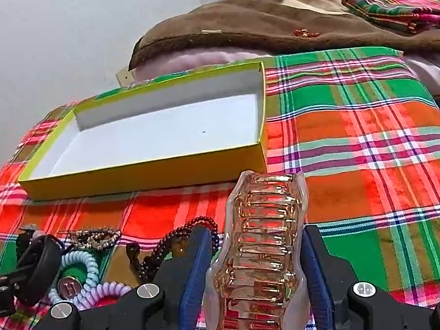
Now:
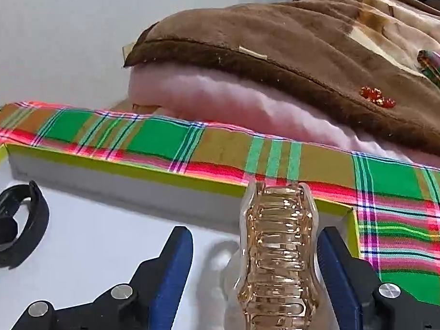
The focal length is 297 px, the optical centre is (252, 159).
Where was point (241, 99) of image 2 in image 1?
[211, 59]
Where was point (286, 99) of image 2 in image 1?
[239, 50]
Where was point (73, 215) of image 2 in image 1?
[126, 123]
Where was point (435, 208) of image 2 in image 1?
[328, 62]
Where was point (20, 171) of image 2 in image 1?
[84, 122]
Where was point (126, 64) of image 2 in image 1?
[129, 68]
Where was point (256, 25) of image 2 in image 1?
[210, 15]
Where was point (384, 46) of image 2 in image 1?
[313, 3]
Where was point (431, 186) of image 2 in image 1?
[325, 55]
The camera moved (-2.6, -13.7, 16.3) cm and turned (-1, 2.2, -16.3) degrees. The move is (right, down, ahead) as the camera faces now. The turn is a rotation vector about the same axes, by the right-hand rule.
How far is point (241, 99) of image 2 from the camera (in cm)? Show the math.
Match in image 1: (211, 59)
Lens distortion: too large to triangulate
Depth: about 34.8 cm
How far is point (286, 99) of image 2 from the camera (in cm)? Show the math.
Match in image 1: (239, 50)
Lens distortion: too large to triangulate
Depth: about 34.3 cm
